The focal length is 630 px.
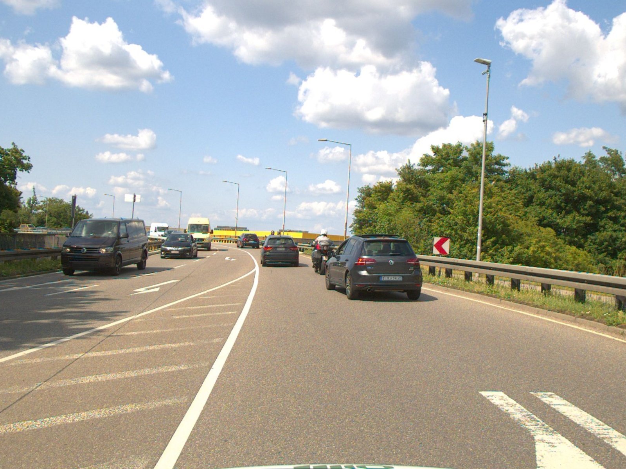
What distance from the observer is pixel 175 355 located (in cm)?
797

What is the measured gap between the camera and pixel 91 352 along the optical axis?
8.15m

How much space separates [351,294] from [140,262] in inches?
461

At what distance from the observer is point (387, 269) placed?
13876mm

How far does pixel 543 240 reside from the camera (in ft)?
120

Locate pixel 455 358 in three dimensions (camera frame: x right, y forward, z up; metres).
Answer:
(1.75, 7.80, -1.46)

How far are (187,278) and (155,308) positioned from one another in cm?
868

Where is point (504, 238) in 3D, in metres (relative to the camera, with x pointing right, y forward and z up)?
(10.70, 35.36, -0.20)

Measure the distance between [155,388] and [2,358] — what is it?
2.46 m

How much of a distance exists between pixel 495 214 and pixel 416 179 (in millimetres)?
12498

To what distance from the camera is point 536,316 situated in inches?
482

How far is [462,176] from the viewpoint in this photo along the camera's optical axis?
45.6 meters

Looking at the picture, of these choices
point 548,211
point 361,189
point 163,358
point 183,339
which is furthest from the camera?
point 361,189

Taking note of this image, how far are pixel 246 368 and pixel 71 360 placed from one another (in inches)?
84.8

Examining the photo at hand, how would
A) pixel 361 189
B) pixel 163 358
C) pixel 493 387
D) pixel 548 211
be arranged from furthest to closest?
pixel 361 189, pixel 548 211, pixel 163 358, pixel 493 387

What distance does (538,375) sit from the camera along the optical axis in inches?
276

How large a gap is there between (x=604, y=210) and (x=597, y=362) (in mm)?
40389

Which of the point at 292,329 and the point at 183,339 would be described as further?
the point at 292,329

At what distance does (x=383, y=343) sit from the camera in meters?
8.92

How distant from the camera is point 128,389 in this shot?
20.2ft

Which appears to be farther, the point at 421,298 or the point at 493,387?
the point at 421,298

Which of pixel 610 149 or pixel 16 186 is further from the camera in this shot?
pixel 610 149

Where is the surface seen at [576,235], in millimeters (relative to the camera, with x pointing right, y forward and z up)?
(18090, 43448, -28)
